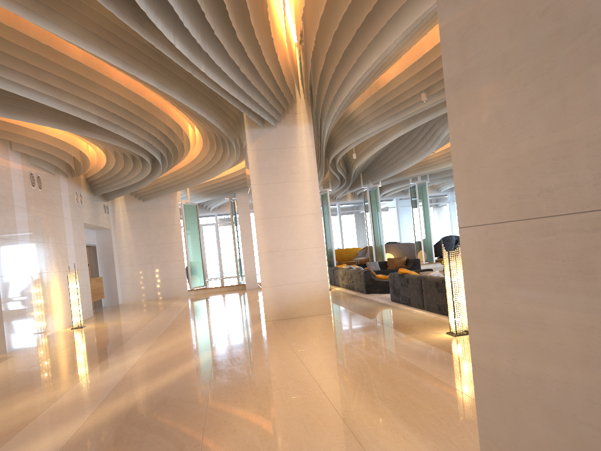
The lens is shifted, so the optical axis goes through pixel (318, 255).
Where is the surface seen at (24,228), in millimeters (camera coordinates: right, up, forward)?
(-5721, 534, 10142)

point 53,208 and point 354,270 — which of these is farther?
point 354,270

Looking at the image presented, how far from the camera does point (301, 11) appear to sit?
6.00 meters

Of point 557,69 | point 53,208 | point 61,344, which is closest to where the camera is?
point 557,69

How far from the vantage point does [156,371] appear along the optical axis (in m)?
6.05

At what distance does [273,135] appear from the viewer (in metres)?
9.54

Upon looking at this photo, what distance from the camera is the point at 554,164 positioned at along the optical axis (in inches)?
34.7

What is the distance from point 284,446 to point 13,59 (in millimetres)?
5558

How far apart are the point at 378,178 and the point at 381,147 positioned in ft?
22.2

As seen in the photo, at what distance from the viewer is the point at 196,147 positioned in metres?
13.4

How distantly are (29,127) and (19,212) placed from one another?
5.45ft

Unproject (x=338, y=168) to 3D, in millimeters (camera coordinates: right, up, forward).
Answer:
(607, 2670, 15922)

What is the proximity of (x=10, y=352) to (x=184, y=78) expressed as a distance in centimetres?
554

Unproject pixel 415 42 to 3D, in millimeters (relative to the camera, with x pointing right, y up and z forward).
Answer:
(1349, 2952, 7218)

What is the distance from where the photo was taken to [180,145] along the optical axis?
43.3 ft

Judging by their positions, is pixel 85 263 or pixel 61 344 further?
pixel 85 263

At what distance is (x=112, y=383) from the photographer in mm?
5640

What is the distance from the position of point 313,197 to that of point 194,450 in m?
6.72

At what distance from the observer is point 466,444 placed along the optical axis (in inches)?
121

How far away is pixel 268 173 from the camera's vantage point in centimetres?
952

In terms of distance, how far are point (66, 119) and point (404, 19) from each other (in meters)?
5.60

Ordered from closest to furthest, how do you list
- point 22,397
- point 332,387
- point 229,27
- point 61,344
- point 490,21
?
point 490,21 → point 332,387 → point 22,397 → point 229,27 → point 61,344
